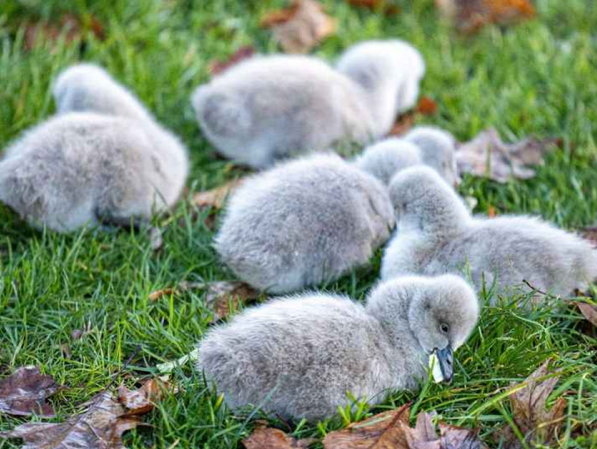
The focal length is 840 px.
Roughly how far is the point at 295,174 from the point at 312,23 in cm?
290

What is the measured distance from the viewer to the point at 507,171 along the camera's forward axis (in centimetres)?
524

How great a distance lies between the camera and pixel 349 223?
14.2 feet

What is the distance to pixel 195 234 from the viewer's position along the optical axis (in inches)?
189

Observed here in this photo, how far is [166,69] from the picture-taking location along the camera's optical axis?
6.27 metres

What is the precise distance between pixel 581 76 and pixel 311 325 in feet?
12.5

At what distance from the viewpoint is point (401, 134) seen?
601cm

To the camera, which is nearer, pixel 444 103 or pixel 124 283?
pixel 124 283

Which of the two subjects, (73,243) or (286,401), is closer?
(286,401)

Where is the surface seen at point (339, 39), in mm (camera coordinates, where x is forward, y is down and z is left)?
(7056, -1566, -344)

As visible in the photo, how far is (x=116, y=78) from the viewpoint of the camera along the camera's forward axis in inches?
241

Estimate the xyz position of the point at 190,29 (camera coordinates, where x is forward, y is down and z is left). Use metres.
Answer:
(6.93, -1.62, 0.89)

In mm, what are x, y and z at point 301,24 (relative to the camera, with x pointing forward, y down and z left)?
(6988, -1672, -26)

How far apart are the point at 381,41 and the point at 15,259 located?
11.8 ft

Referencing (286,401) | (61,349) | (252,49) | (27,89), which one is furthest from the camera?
(252,49)

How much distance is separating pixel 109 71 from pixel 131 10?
72cm

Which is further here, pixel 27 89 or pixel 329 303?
pixel 27 89

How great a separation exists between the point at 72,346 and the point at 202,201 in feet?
4.89

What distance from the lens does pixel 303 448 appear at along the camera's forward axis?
321 centimetres

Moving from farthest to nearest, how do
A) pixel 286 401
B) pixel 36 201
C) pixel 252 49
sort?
pixel 252 49, pixel 36 201, pixel 286 401

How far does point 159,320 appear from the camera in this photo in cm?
409

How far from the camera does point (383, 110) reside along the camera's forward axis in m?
6.02

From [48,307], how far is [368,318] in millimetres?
1644
